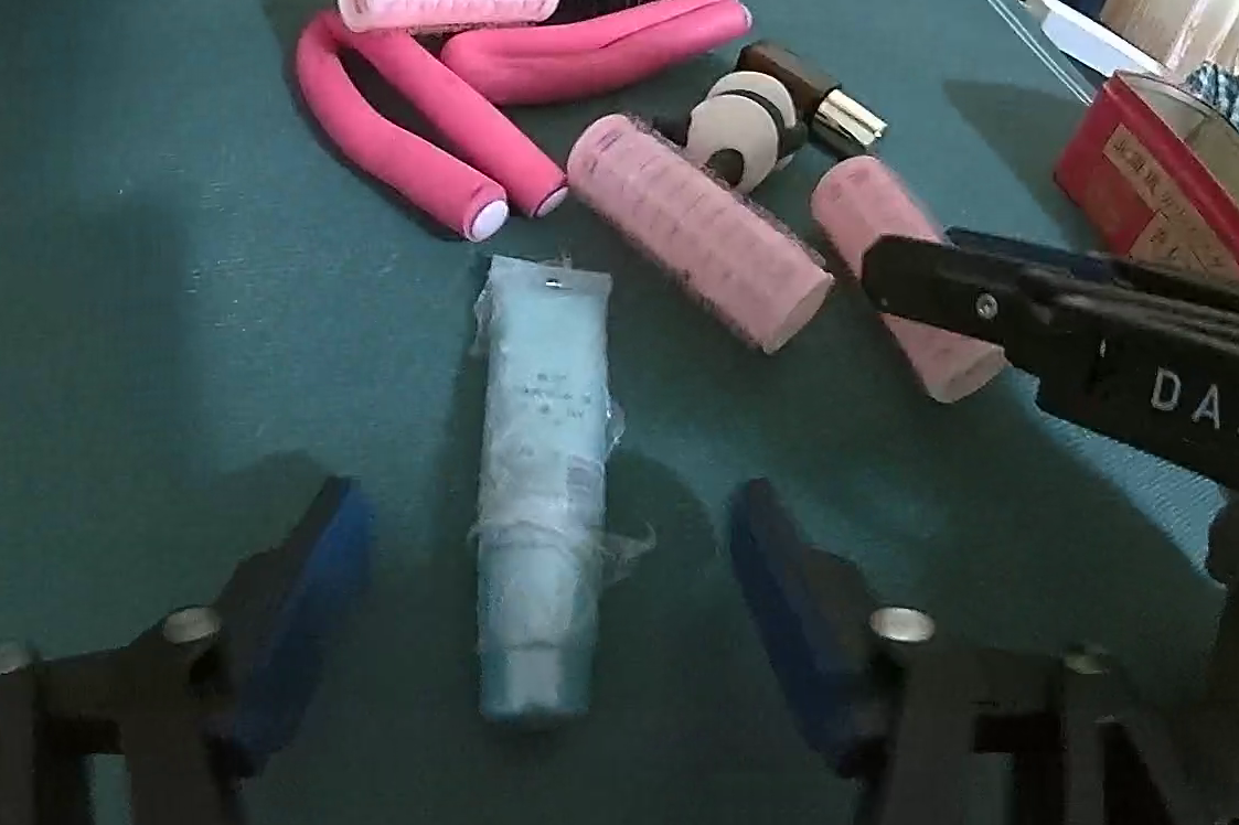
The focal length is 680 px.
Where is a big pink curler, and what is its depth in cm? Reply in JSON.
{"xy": [760, 280], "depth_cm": 14.6}
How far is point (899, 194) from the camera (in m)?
0.168
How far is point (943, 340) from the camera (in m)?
0.146
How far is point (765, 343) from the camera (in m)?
0.147
